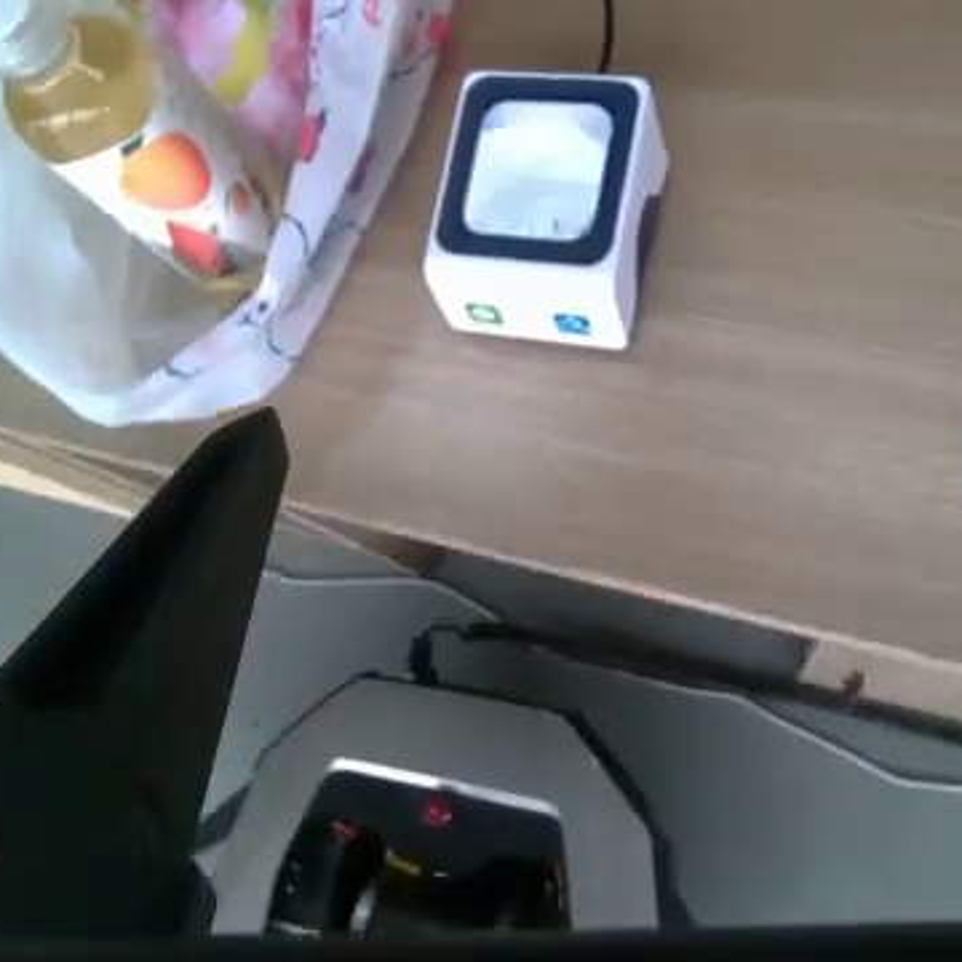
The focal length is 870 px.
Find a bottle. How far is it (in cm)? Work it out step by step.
Pixel: (116, 116)
Edge pixels: (72, 182), (174, 58)
Size in the image = √((174 - 72)² + (182 - 58)²) = 161 px
Physical size ≈ 7.3 cm
Distance from the camera = focal length × physical size / size in the image = 870 × 7.3 / 161 = 39.4 cm
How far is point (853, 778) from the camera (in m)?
1.073
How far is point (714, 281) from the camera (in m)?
0.436
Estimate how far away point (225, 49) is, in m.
0.415
